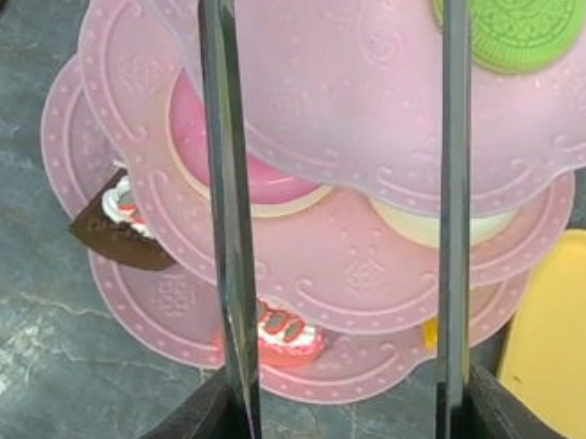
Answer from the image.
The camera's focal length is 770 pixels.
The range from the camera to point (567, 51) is 21 centimeters.
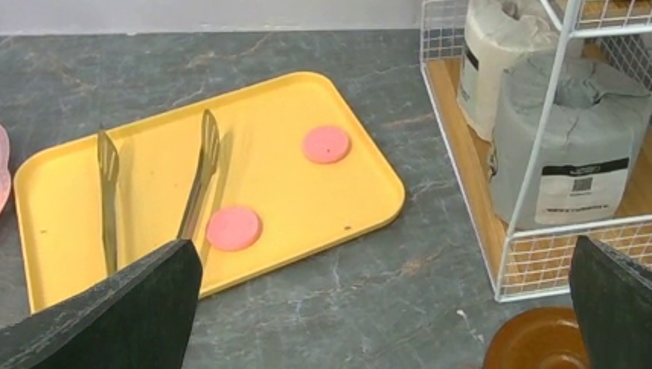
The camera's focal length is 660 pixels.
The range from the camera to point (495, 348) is 46 centimeters.
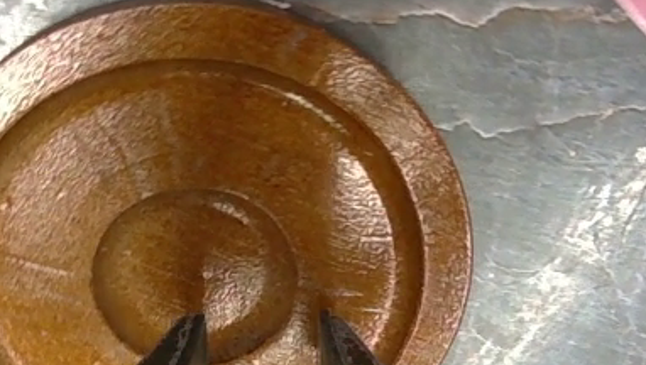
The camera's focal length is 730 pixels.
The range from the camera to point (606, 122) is 15 centimeters.
